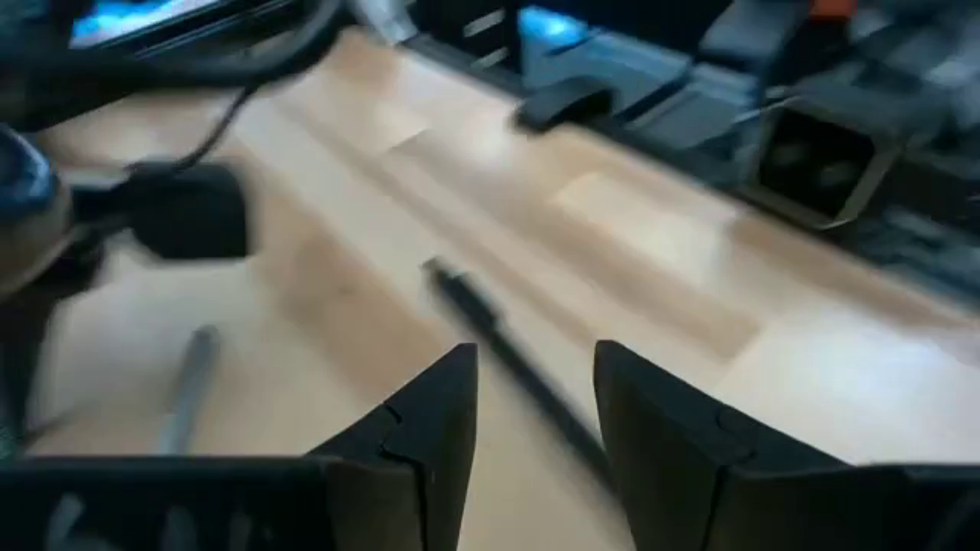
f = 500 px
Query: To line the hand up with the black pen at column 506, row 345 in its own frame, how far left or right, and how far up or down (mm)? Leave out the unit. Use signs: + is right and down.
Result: -6, 31
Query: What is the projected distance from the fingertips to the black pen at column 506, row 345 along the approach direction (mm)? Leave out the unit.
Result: 71
